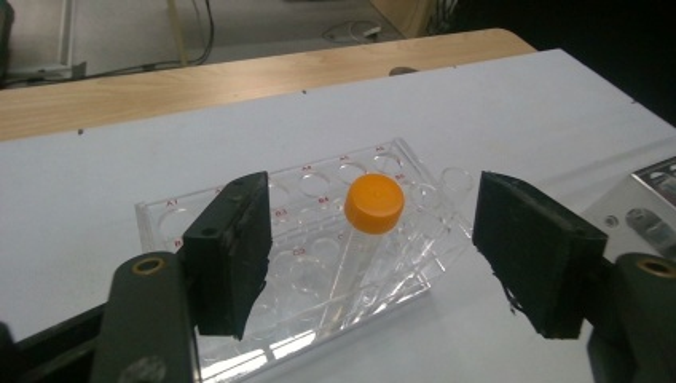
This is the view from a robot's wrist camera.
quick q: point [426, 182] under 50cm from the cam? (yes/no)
yes
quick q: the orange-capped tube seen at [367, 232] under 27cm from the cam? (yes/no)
yes
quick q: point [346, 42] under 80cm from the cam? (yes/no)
no
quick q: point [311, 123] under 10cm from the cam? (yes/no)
no
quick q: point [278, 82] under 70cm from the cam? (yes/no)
yes
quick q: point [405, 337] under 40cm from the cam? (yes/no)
yes
